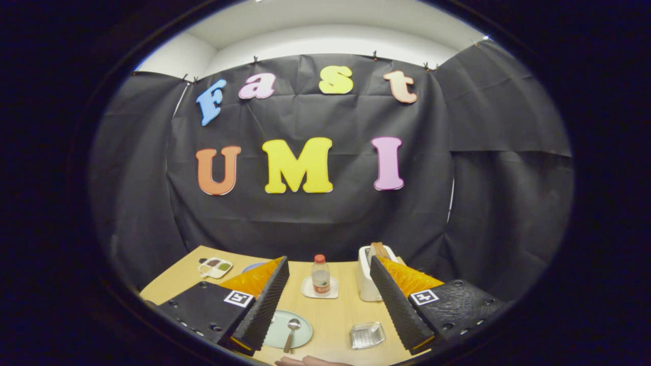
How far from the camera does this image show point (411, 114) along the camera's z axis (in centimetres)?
74.6

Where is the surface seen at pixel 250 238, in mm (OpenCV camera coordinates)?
(-431, 323, 777)

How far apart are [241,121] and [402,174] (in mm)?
917

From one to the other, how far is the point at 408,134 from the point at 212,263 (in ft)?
4.042

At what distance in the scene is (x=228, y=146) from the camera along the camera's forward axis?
74.2cm

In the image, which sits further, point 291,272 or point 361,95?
point 361,95

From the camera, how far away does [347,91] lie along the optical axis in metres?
0.764

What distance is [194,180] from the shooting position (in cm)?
72.8

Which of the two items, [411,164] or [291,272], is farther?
[411,164]

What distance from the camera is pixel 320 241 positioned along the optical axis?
790mm

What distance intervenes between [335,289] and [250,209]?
0.597 meters

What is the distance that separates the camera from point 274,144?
2.503 ft

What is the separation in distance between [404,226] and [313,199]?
0.502 metres

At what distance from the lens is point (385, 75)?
0.745m

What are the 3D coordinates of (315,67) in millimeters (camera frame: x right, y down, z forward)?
(-93, -840, 738)

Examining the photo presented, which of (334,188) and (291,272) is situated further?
(334,188)

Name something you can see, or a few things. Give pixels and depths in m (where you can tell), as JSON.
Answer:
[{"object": "divided dish", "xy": [216, 266], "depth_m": 0.520}, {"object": "white toaster", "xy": [370, 274]}, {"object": "pale green plate", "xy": [300, 335]}, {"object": "wire cutlery holder", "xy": [367, 334]}, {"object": "white coaster", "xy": [331, 292], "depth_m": 0.473}]

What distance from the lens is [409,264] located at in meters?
0.770
